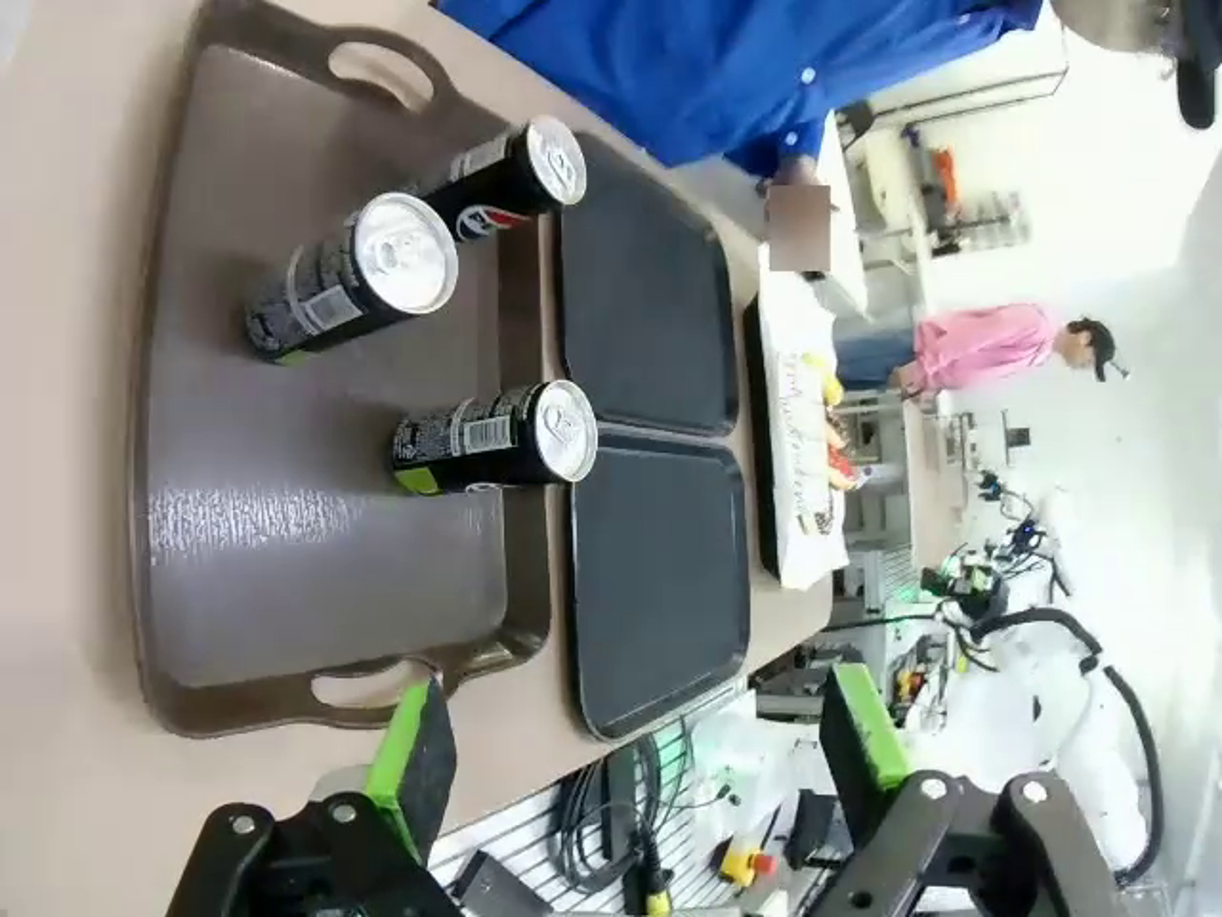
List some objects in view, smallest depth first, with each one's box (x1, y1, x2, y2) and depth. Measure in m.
1. black soda can: [244, 193, 458, 365]; 0.260 m
2. brown serving tray: [130, 0, 550, 736]; 0.329 m
3. black soda can: [390, 380, 598, 495]; 0.335 m
4. black soda can: [412, 117, 586, 243]; 0.341 m
5. black rectangular tray: [569, 428, 750, 739]; 0.642 m
6. black rectangular tray: [556, 136, 739, 436]; 0.663 m
7. black cable: [556, 718, 693, 894]; 0.717 m
8. black rectangular tray: [741, 300, 781, 579]; 0.902 m
9. white paper-lined tray: [758, 245, 848, 590]; 0.915 m

